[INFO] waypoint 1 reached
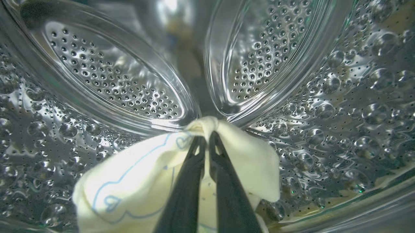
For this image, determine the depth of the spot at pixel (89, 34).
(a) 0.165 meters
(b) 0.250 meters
(b) 0.250 meters

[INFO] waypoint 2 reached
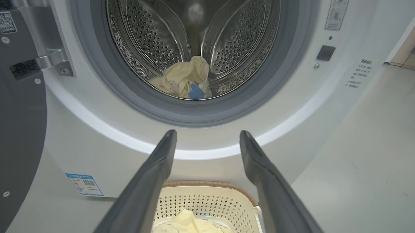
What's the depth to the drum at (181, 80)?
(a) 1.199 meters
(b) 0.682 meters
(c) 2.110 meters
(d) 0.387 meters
(d) 0.387 meters

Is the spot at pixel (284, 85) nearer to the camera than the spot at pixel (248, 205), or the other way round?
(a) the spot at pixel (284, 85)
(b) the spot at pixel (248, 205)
(a) the spot at pixel (284, 85)

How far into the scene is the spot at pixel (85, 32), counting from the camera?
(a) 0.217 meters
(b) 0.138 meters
(a) 0.217 meters

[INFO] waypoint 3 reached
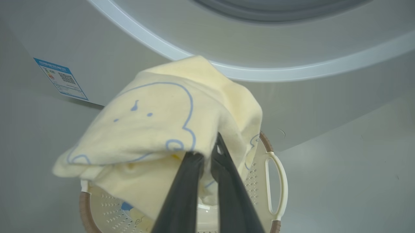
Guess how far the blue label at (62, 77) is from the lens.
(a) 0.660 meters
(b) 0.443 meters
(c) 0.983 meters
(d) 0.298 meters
(d) 0.298 meters

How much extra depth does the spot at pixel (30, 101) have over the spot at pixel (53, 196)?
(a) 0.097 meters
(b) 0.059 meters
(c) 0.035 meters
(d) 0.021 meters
(b) 0.059 meters

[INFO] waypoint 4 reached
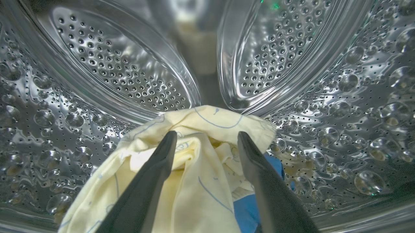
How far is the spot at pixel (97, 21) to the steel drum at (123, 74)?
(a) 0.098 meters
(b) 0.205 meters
(a) 0.098 meters

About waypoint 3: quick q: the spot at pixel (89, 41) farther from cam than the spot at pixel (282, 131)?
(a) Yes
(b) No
(b) No

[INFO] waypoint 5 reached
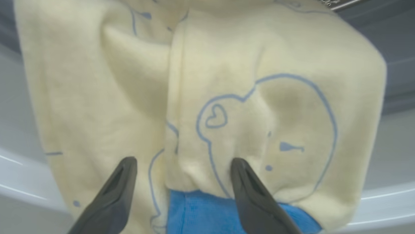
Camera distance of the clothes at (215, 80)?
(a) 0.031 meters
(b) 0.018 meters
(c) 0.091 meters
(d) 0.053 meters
(c) 0.091 meters

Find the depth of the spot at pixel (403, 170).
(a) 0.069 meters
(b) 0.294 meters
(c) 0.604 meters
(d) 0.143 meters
(d) 0.143 meters

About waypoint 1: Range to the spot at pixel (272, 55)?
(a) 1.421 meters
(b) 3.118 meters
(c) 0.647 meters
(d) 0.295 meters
(d) 0.295 meters

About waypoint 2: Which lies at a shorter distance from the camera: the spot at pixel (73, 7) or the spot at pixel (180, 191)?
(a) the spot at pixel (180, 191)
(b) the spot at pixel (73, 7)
(b) the spot at pixel (73, 7)

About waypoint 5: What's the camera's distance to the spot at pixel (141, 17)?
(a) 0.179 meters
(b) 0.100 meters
(b) 0.100 meters

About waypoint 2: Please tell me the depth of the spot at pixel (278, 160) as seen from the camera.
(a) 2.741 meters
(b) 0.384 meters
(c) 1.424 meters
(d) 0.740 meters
(b) 0.384 meters

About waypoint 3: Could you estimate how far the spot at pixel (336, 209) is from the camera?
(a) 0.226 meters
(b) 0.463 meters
(b) 0.463 meters

